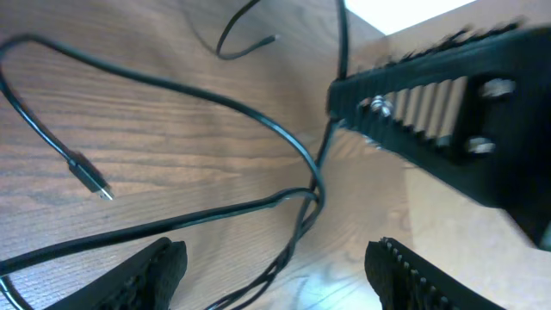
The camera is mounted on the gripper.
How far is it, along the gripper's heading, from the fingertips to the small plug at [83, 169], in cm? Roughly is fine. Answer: Something like 13 cm.
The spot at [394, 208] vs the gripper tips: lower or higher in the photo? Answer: The spot at [394, 208] is higher in the photo.
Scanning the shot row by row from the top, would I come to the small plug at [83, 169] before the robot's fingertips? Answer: Yes.
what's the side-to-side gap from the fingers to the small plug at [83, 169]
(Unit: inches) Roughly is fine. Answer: Should be 6 in left.
